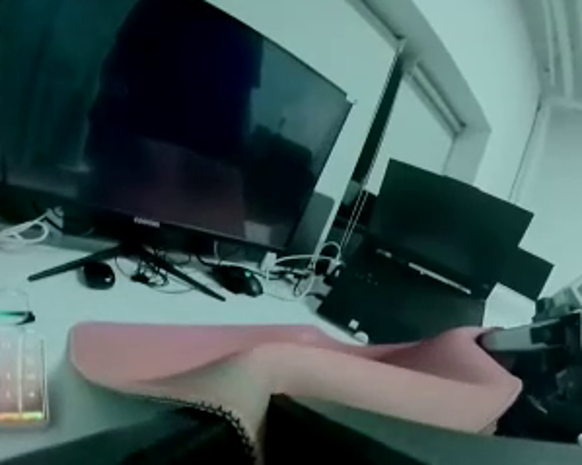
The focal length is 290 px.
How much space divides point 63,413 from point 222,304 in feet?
1.14

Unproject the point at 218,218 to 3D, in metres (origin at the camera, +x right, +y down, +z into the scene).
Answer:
(-0.132, -0.026, 0.530)

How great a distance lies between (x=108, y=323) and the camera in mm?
324

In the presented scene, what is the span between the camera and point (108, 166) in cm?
38.6

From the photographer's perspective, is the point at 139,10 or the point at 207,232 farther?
the point at 207,232

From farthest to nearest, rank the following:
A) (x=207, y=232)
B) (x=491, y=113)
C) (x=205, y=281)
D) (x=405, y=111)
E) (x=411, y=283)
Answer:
(x=491, y=113)
(x=405, y=111)
(x=411, y=283)
(x=205, y=281)
(x=207, y=232)

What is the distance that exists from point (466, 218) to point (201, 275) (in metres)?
0.62

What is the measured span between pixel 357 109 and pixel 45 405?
3.949 ft

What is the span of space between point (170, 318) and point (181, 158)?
0.26 metres

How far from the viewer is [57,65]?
0.964 feet

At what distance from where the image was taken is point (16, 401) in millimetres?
152

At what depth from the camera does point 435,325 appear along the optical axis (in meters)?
0.63

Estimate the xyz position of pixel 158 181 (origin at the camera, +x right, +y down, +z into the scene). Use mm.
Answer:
(-210, -84, 440)

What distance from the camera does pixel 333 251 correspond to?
4.483 ft

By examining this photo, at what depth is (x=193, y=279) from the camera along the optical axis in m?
0.58

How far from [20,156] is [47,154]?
1.57 inches

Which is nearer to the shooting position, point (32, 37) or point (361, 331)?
point (32, 37)

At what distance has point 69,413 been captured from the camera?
0.19 m

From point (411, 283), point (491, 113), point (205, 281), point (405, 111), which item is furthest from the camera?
point (491, 113)

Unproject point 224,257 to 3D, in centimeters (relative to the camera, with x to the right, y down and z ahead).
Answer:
(-16.8, 6.4, 73.2)

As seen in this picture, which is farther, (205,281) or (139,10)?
(205,281)

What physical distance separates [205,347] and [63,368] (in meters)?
0.19

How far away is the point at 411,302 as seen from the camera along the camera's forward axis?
0.67 meters
